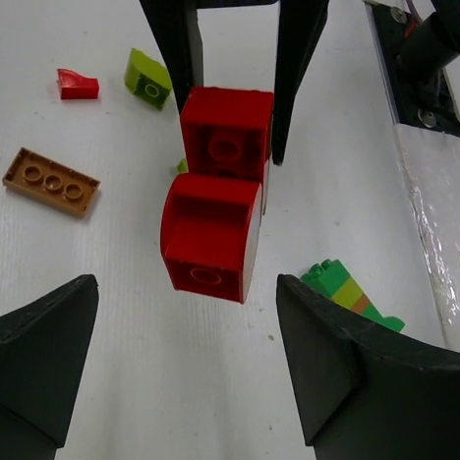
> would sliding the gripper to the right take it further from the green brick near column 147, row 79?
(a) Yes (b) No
(a) Yes
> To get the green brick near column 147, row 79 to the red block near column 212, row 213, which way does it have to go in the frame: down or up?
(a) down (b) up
(a) down
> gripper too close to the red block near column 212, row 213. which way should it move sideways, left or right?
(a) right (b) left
(b) left
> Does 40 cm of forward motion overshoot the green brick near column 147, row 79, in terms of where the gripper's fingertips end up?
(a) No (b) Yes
(b) Yes
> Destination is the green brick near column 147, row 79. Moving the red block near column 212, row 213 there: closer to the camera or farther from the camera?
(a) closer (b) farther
(b) farther
